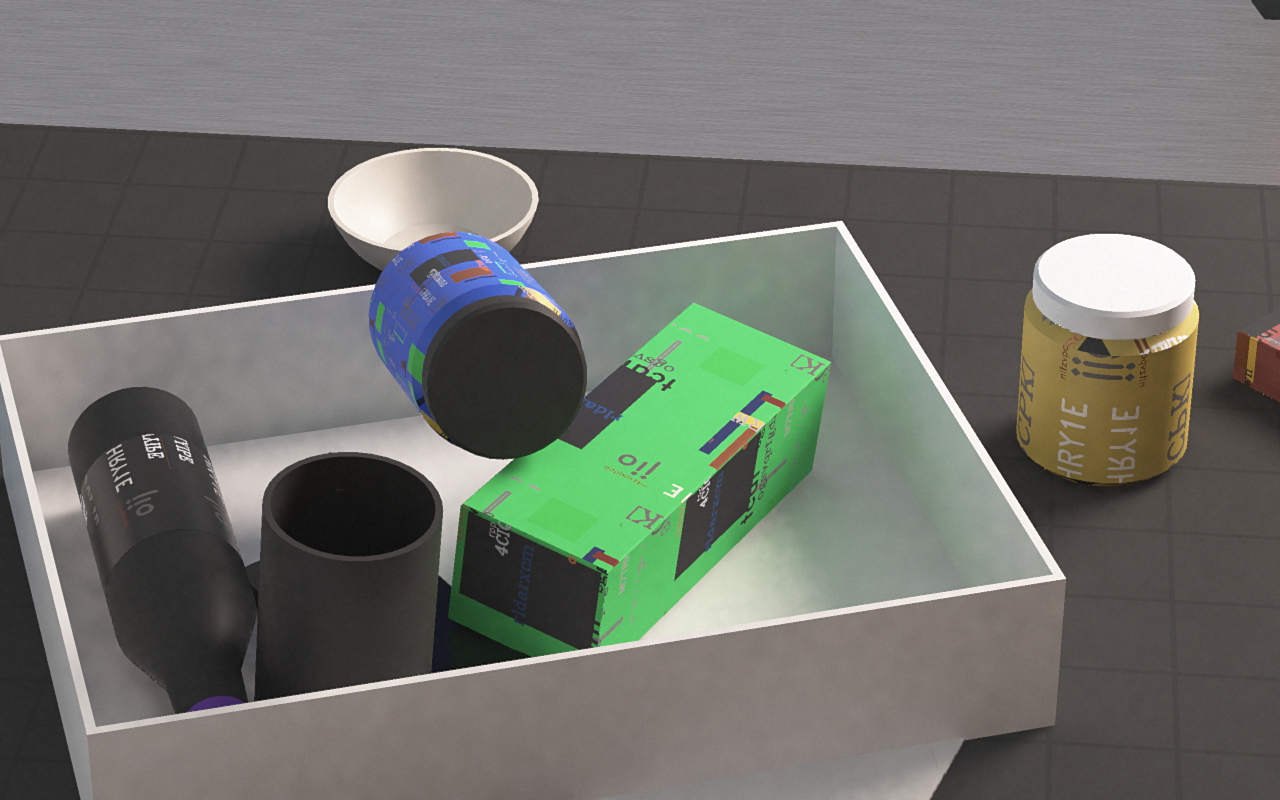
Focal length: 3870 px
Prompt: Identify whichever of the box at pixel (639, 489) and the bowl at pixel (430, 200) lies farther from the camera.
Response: The bowl

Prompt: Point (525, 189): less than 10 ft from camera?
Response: Yes

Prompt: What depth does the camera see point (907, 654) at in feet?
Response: 5.2 ft

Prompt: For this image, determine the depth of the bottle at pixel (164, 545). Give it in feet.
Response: 5.3 ft

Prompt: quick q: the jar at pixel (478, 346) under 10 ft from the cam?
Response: Yes

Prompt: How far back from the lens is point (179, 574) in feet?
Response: 5.3 ft

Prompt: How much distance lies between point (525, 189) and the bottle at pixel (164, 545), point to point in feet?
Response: 1.3 ft

